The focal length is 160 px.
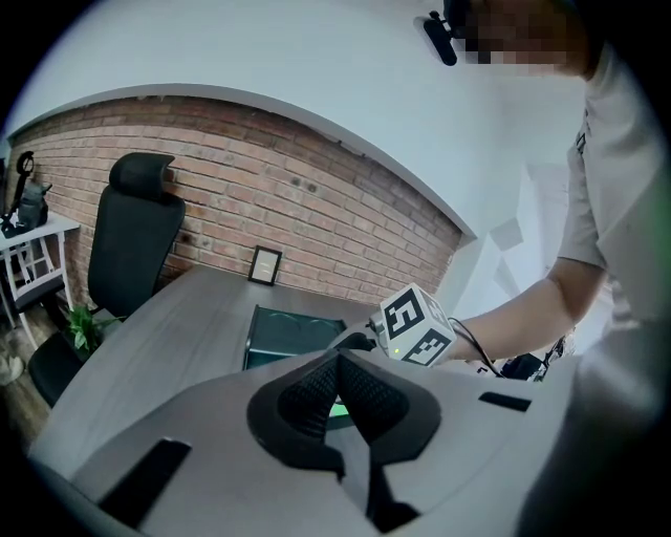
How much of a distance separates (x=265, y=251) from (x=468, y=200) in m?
1.14

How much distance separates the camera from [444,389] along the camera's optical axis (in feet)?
0.16

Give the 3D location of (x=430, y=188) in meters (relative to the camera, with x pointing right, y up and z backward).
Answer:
(0.451, 0.378, -0.638)

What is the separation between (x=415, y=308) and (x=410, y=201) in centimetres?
82.0

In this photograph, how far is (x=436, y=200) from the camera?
0.72m

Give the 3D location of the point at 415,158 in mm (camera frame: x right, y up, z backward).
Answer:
(354, 481, -572)

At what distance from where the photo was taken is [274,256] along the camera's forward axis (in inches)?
26.06

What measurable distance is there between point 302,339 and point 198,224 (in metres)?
0.65

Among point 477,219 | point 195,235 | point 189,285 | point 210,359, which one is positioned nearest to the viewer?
point 210,359

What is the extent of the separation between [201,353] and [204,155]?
2.385ft

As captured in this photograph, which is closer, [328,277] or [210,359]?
[210,359]

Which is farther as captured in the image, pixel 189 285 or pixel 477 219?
pixel 477 219

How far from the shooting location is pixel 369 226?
2.530 ft

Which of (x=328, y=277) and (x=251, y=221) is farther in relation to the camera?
(x=328, y=277)

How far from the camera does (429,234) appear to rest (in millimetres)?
901

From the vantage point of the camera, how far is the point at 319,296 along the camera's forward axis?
0.78 m

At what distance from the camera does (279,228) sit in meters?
0.65

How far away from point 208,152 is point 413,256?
3.864ft

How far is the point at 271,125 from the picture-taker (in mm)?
496

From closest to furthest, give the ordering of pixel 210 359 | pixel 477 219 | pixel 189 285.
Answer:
pixel 210 359 → pixel 189 285 → pixel 477 219

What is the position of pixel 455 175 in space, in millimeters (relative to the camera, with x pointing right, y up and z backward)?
(646, 496, -657)

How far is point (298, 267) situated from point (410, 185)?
0.69 metres

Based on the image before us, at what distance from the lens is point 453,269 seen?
39.36 inches
